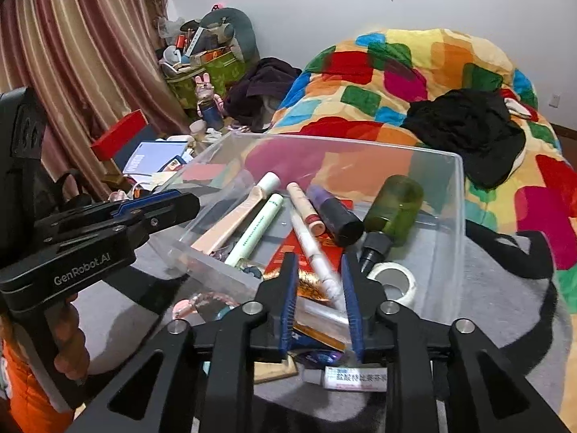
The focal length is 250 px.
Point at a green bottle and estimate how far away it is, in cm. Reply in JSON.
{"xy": [392, 214], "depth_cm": 19.3}
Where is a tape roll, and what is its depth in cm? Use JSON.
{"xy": [392, 274], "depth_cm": 16.8}
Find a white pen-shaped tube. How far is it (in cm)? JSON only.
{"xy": [329, 280], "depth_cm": 16.5}
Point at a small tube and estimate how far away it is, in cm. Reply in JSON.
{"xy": [302, 205], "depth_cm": 24.7}
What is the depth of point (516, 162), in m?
0.39
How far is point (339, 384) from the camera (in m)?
0.12
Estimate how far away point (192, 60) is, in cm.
138.3
